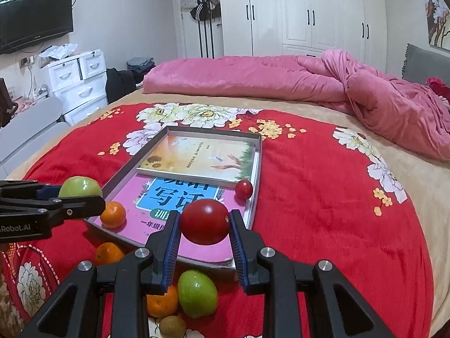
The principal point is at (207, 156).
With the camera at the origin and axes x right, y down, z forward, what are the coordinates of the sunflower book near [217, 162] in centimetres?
(2.1, -0.7, 35.8)
